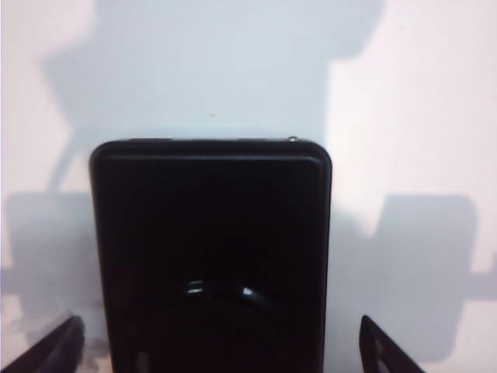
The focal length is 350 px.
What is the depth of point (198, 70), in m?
0.109
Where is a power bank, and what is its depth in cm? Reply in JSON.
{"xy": [210, 240], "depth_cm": 10.5}
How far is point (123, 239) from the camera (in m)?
0.105
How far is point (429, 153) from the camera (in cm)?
11.5
